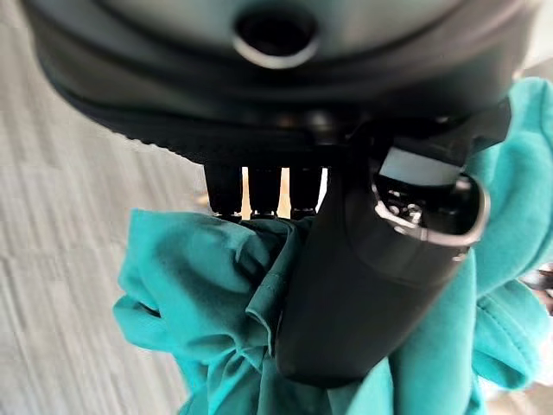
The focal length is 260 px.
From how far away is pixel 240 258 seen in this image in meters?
0.09

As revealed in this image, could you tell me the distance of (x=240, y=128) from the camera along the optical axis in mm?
58

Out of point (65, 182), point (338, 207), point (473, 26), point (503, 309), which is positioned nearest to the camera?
point (473, 26)

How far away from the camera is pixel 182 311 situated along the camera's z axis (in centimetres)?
8.9

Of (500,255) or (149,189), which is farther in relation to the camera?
(149,189)

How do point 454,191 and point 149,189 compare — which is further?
point 149,189

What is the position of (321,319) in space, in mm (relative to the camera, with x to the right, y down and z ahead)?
(9, 27, 71)

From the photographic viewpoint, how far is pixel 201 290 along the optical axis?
89 millimetres

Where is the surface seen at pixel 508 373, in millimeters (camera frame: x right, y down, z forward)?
(82, 58, 97)

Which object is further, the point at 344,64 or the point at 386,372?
the point at 386,372

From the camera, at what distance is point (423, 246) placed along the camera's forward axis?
0.169 ft

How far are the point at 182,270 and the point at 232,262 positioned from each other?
18 millimetres

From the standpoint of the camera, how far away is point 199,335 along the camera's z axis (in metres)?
0.09

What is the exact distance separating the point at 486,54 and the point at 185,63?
50 mm

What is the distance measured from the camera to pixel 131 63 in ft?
0.14

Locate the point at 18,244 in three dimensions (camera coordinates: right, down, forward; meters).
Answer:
(-0.578, 0.056, 0.553)

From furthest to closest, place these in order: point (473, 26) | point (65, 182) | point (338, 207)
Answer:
1. point (65, 182)
2. point (338, 207)
3. point (473, 26)

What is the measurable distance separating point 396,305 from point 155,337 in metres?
0.10

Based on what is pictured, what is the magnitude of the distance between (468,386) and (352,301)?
4.8cm

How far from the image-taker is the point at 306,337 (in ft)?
0.25

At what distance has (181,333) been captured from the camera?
0.09 meters

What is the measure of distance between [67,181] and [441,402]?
2.917 feet

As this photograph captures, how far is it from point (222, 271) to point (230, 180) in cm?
5.6
